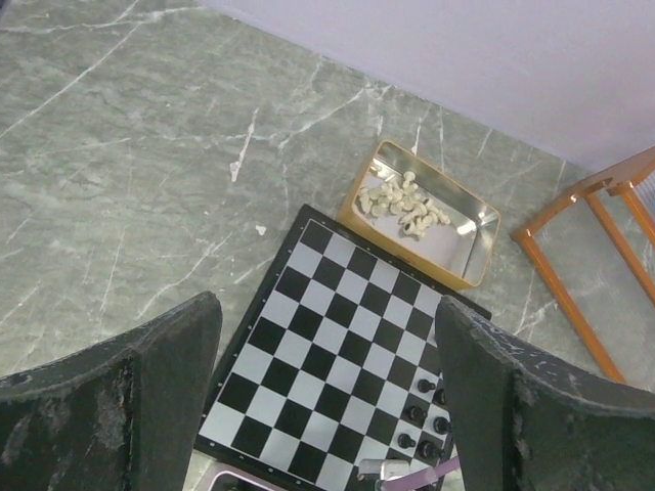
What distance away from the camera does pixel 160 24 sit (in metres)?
0.543

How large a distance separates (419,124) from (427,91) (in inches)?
2.07

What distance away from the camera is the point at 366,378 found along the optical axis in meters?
0.491

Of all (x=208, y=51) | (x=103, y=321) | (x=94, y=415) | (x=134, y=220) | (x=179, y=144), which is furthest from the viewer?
(x=208, y=51)

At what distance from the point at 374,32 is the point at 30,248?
461mm

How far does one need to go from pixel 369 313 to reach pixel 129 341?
428mm

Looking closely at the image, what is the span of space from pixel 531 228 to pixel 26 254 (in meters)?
0.599

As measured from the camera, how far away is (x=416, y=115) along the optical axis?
25.02 inches

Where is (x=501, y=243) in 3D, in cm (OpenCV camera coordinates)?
(25.2, -0.2, 62.5)

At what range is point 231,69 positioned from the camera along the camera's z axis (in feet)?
1.830

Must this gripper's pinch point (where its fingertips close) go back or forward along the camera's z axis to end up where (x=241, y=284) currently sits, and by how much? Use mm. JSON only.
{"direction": "forward", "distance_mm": 341}

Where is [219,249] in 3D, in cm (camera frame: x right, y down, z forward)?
(-11.9, 0.4, 49.4)

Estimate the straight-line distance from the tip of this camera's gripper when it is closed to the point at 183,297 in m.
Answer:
0.354

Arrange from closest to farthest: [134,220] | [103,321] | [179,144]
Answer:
[103,321]
[134,220]
[179,144]

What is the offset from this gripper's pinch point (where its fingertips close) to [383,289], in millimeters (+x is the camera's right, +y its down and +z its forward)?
(67, 35, 377)

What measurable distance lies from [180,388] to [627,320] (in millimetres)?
755

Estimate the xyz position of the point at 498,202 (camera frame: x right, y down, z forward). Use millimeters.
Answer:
(255, -64, 644)

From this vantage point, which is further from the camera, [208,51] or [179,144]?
[208,51]

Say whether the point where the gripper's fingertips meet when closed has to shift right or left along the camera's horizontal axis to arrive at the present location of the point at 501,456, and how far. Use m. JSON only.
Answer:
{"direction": "right", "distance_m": 0.034}

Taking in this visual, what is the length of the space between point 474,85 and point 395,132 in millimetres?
130

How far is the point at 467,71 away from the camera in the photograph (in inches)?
23.30

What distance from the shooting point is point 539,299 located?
621mm

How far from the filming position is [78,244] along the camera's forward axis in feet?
1.474

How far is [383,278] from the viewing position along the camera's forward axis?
530 millimetres

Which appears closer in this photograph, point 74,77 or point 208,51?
point 74,77

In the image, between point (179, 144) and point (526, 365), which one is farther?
point (179, 144)

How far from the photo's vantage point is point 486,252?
57.2 centimetres
